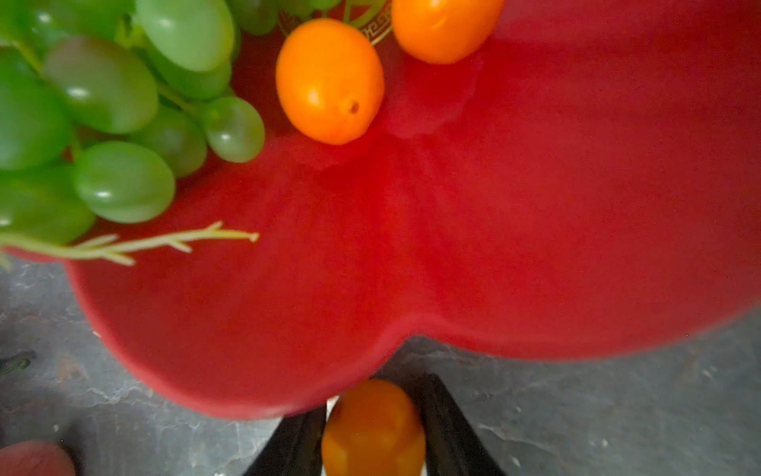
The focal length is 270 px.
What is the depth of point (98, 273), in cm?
6.6
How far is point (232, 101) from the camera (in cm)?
8.0
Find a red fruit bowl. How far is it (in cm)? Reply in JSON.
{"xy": [608, 268], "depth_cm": 4.5}
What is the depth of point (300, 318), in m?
0.062
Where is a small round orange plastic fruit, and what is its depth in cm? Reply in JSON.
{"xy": [329, 71], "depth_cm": 7.4}
